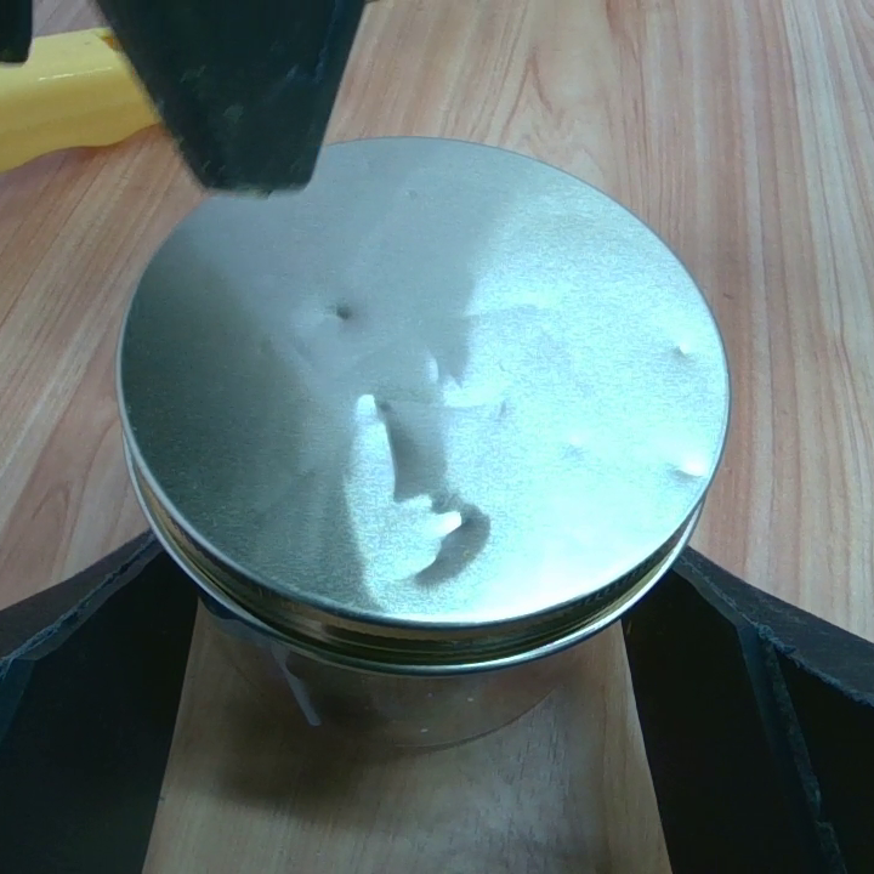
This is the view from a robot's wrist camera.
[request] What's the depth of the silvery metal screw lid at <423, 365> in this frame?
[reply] Around 101 mm.
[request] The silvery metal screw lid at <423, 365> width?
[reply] Around 76 mm.
